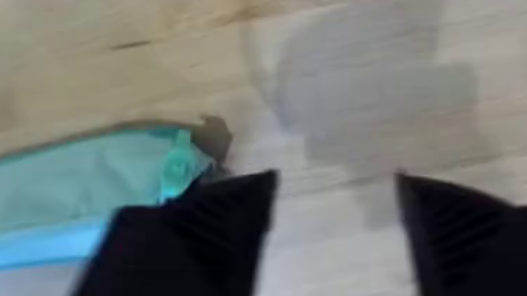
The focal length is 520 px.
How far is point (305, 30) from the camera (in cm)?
36.6
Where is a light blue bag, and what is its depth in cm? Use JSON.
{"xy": [17, 210], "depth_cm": 31.5}
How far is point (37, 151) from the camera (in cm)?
37.3
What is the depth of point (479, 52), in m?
0.37
